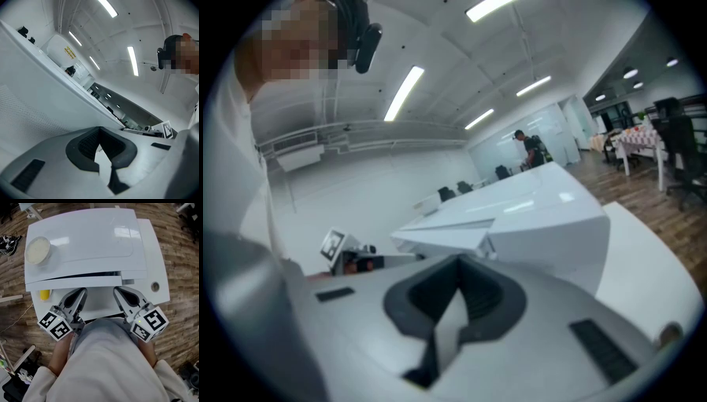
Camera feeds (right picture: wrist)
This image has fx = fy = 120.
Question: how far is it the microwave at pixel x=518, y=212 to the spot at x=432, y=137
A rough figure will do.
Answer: 4.7 metres

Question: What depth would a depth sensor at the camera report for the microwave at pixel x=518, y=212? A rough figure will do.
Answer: 0.1 metres

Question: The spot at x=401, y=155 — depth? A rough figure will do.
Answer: 3.4 metres

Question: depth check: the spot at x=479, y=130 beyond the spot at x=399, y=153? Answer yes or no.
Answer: yes

